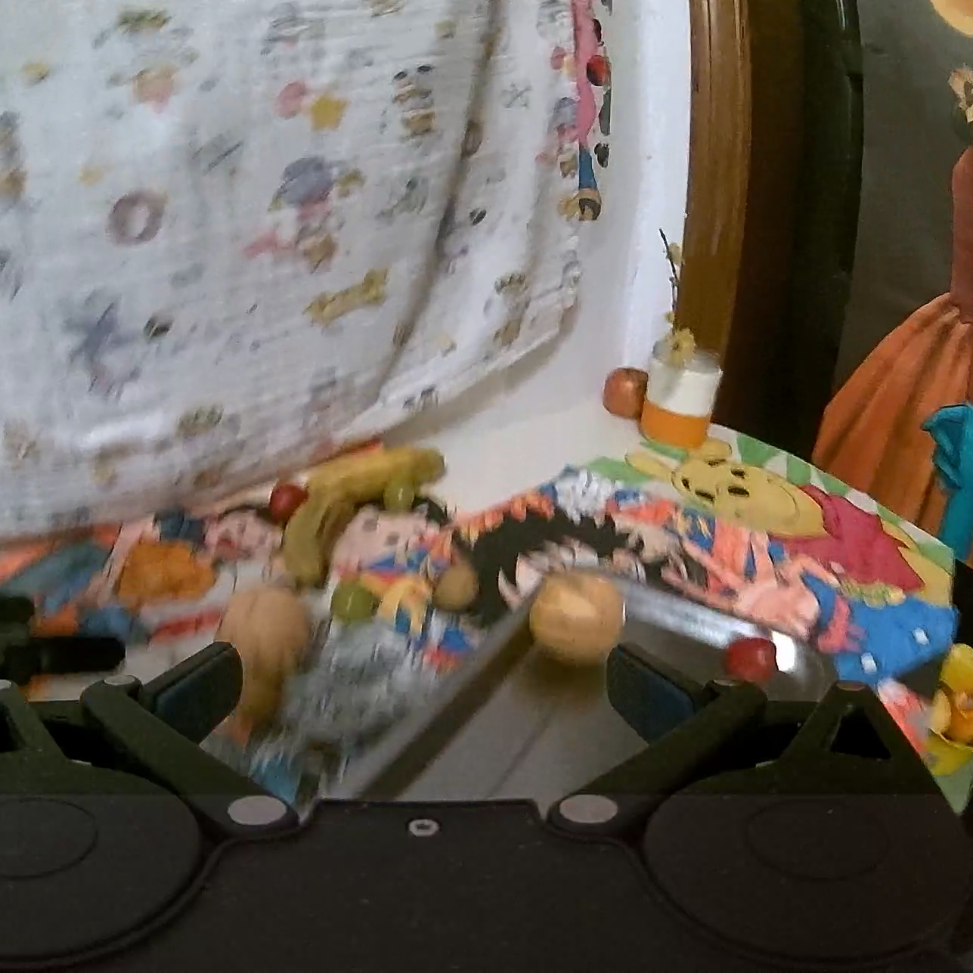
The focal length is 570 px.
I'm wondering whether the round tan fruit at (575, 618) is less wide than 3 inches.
Yes
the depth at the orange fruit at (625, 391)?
Looks like 24.9 inches.
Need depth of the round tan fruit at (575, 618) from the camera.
The round tan fruit at (575, 618) sits about 11.3 inches away.
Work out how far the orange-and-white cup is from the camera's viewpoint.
The depth is 21.7 inches.
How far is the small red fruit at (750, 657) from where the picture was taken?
Roughly 10.9 inches.
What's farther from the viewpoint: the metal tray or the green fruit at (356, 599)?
The green fruit is deeper.
